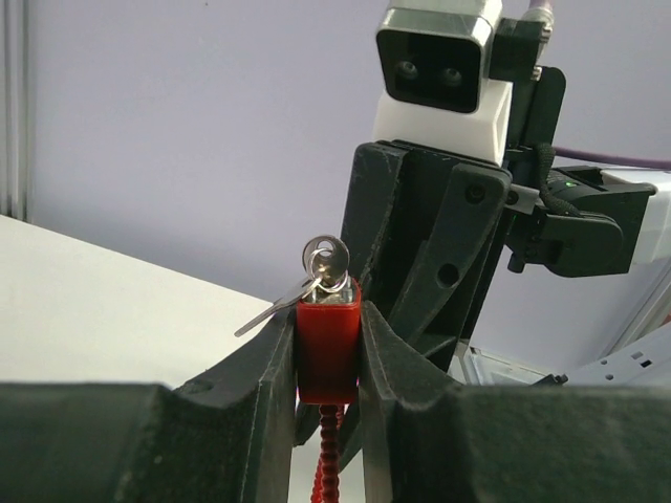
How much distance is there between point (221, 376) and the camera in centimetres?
8.1

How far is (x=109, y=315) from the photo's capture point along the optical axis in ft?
1.64

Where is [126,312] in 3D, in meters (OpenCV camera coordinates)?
(-0.268, 0.071, 0.514)

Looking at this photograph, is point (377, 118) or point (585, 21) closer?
point (377, 118)

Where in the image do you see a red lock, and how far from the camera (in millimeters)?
[327,336], 113 millimeters

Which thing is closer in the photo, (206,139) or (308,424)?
(308,424)

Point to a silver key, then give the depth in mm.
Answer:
[326,262], 121 mm

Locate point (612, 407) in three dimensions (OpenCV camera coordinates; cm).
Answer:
(2.3, 1.2, 3.3)

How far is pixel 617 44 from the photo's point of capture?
1.703ft

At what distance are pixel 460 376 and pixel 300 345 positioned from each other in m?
0.56

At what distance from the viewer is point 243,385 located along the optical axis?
76 mm

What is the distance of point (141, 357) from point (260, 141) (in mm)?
338

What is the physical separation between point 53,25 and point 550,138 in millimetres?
663

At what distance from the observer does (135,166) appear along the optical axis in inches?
24.85

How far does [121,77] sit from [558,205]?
60.6 cm

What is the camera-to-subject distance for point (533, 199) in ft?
0.54

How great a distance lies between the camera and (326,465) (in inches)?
4.67

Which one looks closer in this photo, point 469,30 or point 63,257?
point 469,30

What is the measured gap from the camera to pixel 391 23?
14.6cm
